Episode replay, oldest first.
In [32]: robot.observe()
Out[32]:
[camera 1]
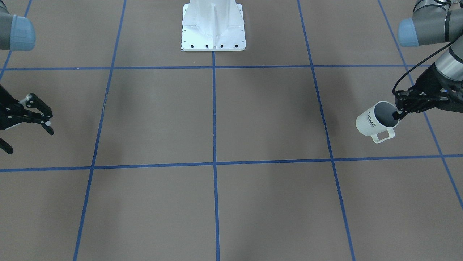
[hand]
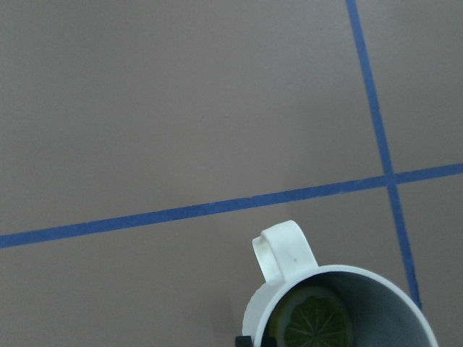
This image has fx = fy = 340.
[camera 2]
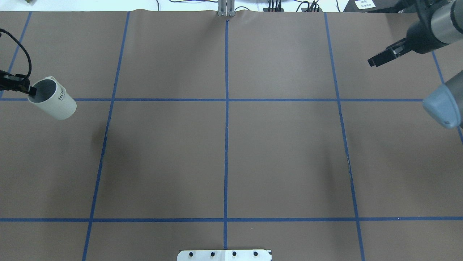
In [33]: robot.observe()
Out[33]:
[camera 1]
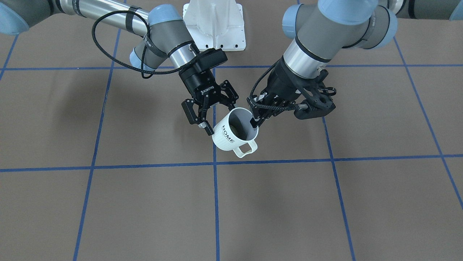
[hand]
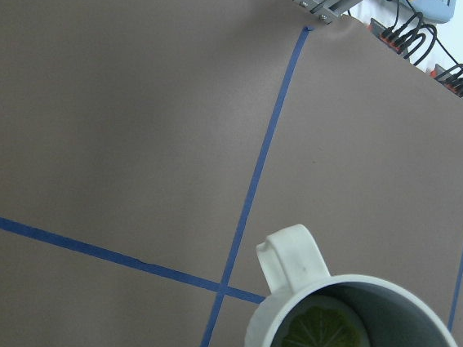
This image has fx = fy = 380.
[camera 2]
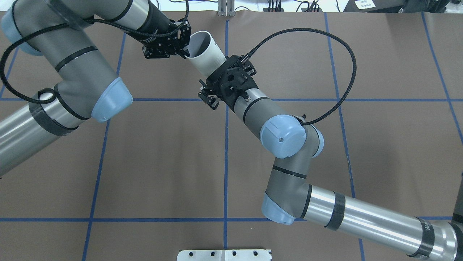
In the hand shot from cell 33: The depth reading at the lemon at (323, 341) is 8in.
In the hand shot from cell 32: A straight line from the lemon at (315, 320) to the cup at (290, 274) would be 2in long.
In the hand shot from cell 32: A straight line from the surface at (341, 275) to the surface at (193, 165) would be 6in long.
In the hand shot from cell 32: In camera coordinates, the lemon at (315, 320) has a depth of 8in.
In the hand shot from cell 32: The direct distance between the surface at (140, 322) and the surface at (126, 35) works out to 10in.
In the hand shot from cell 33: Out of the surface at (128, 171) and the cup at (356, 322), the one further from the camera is the surface at (128, 171).
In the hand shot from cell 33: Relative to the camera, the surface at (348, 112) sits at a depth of 21in.
